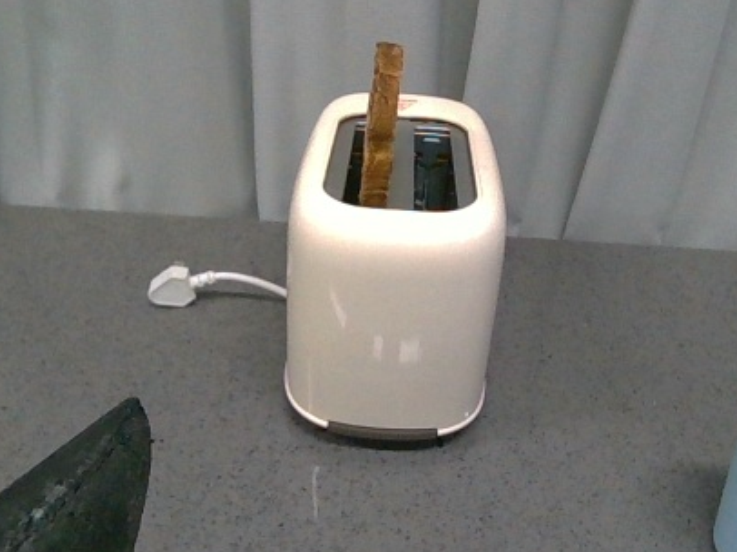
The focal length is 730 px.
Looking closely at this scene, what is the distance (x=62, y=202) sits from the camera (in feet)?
2.466

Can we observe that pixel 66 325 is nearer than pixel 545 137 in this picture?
Yes

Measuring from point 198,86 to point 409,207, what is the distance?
1.116 feet

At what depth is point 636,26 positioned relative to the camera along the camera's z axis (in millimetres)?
594

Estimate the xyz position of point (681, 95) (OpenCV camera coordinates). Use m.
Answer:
(0.274, -0.158, 0.630)

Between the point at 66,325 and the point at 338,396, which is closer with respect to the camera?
the point at 338,396

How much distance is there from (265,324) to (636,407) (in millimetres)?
291

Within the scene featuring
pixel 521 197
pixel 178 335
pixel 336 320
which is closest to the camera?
pixel 336 320

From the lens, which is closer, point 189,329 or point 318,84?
point 189,329

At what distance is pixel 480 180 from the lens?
0.445 m

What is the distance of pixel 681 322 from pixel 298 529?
382 mm

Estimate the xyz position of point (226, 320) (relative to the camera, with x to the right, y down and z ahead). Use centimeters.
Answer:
(-11.6, 3.6, 59.1)

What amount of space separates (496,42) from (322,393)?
0.347 m

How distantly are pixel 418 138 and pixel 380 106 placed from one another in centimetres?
13.0

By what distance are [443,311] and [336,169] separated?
11.2 centimetres

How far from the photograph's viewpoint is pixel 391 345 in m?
0.427

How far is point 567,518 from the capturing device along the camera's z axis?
43.2 centimetres

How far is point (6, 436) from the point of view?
47.4 centimetres

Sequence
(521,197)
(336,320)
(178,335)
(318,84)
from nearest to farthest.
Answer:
(336,320) < (178,335) < (318,84) < (521,197)

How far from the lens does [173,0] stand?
2.058ft

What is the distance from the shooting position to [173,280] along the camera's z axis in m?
0.596

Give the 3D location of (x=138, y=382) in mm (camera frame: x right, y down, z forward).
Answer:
(-165, 77, 523)

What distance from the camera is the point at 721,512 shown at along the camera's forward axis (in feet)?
1.335
